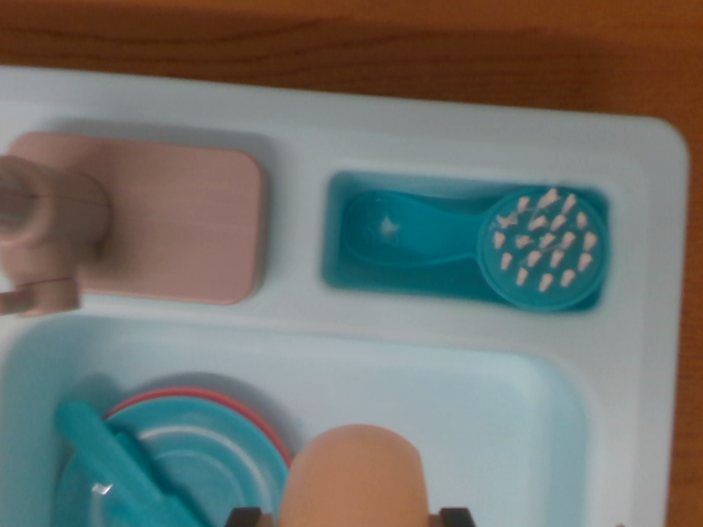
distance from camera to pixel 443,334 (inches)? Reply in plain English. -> Along the camera's viewing axis, pixel 443,334 is 10.4 in out.
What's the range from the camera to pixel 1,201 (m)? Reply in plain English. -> The distance from the camera to pixel 1,201 is 0.200 m.
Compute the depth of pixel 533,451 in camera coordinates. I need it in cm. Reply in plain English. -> Pixel 533,451 is at a depth of 32.0 cm.
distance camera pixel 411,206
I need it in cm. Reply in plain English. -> Pixel 411,206 sits 29.9 cm from the camera.
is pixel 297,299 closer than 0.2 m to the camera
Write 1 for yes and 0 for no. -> 0
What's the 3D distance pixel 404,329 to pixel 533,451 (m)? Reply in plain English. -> The actual distance between pixel 404,329 and pixel 533,451 is close to 0.094 m.
